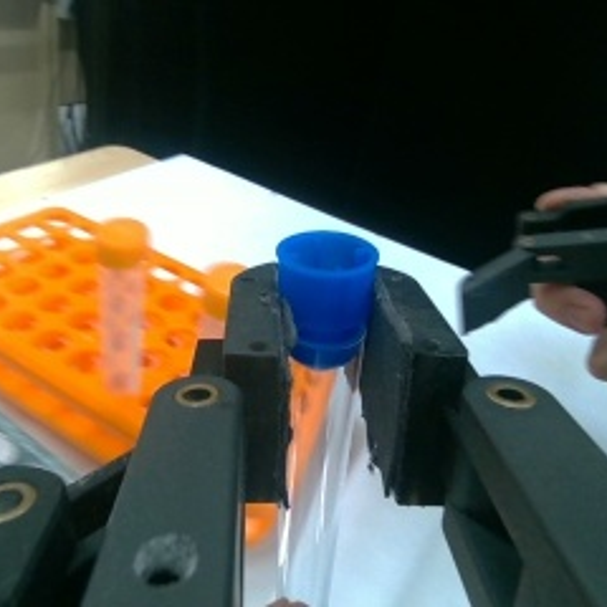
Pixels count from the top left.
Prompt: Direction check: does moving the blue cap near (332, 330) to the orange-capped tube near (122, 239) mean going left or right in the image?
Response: Left.

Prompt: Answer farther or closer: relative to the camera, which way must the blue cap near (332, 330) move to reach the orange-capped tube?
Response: Farther.

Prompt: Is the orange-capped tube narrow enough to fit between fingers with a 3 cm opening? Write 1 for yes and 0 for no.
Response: 1

